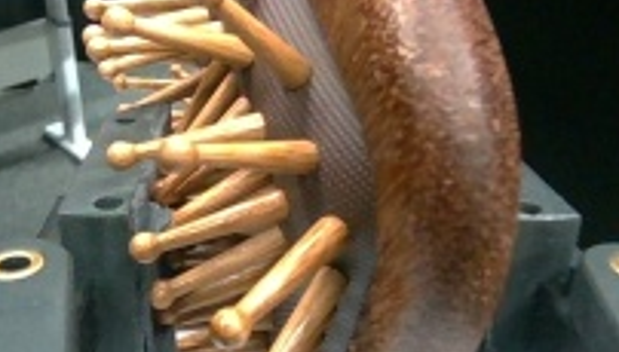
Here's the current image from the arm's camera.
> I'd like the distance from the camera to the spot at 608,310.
7.6 centimetres.
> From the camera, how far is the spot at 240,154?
8.4 centimetres.
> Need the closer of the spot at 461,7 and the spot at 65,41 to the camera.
The spot at 461,7.
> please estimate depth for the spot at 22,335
6.3 centimetres.
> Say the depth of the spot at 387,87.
6.7 centimetres.
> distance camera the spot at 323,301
8.2 centimetres.
